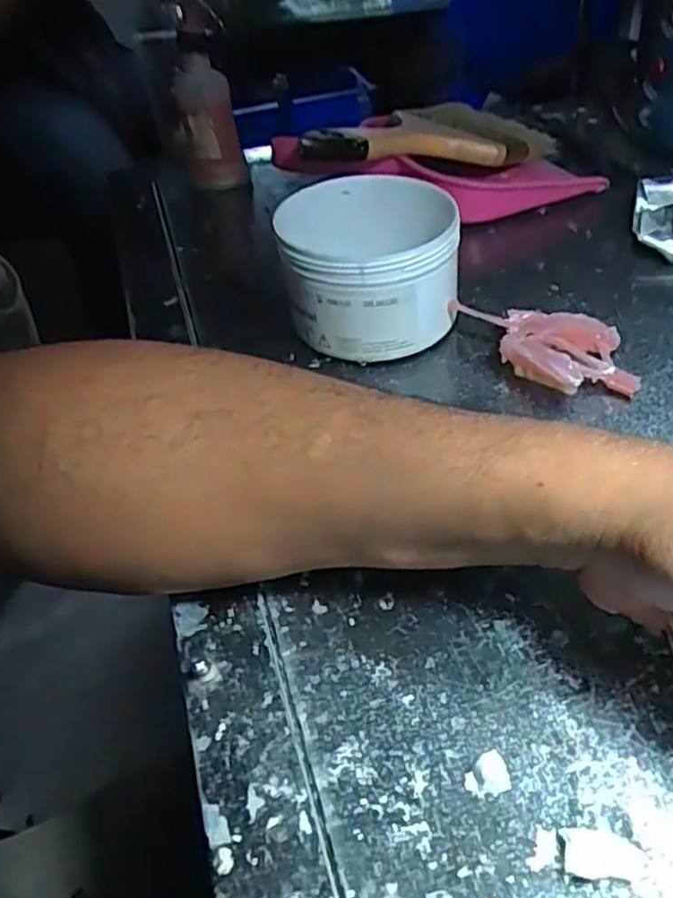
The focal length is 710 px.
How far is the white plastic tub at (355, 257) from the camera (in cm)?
37.0
